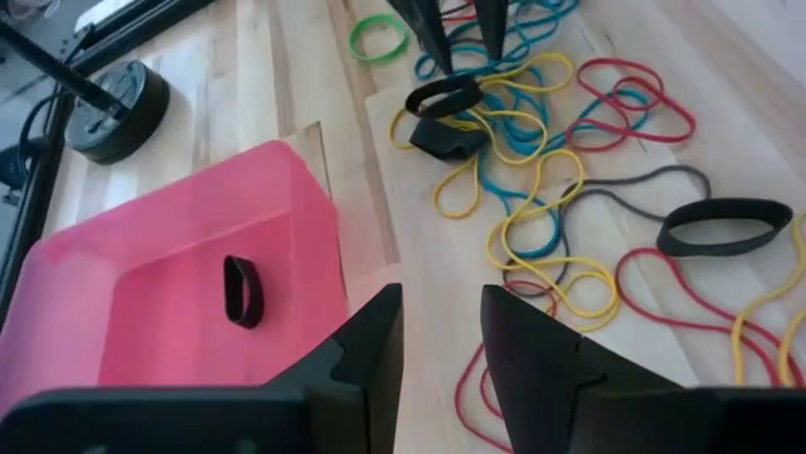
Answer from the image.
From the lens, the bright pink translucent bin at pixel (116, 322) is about 0.352 m away.
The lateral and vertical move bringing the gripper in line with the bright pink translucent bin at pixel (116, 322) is 0.264 m to the left and 0.140 m down.
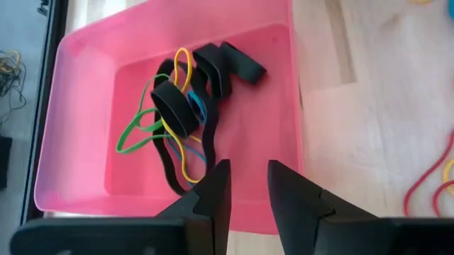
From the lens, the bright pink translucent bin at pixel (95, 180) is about 0.267 m away.
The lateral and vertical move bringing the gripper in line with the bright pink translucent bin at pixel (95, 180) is 0.167 m to the left and 0.092 m down.
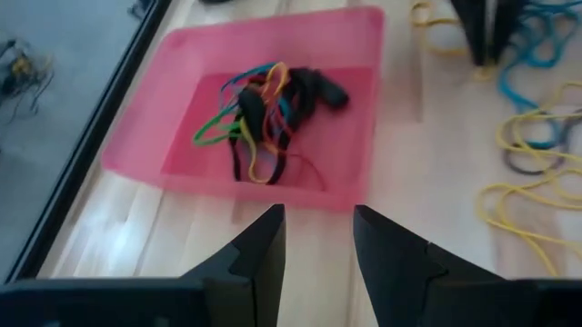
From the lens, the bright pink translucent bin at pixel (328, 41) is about 0.311 m away.
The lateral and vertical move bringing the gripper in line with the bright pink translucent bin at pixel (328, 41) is 0.026 m to the right and 0.074 m up.
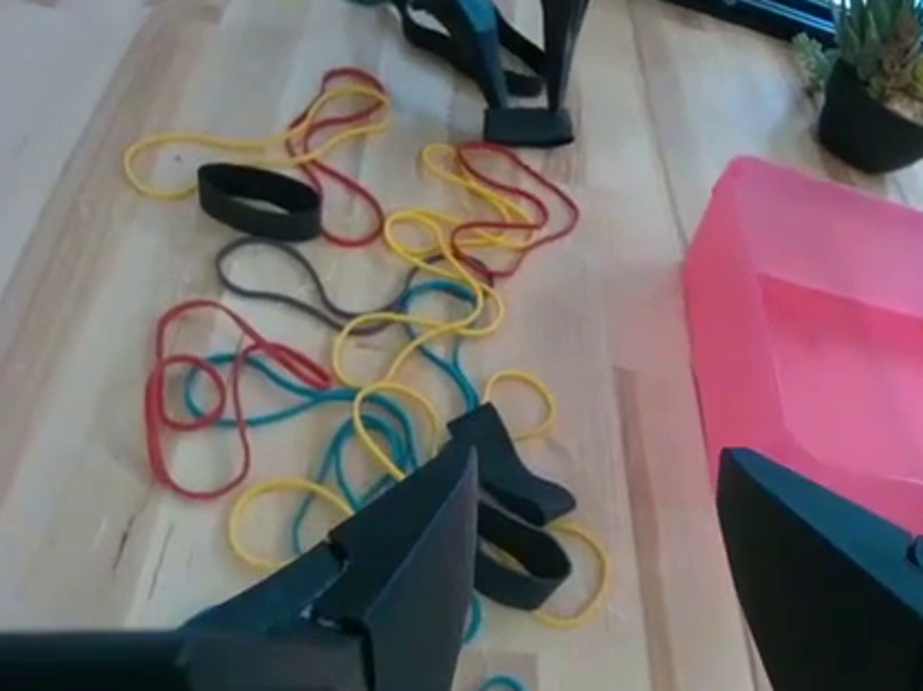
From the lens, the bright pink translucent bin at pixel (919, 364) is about 0.430 m away.
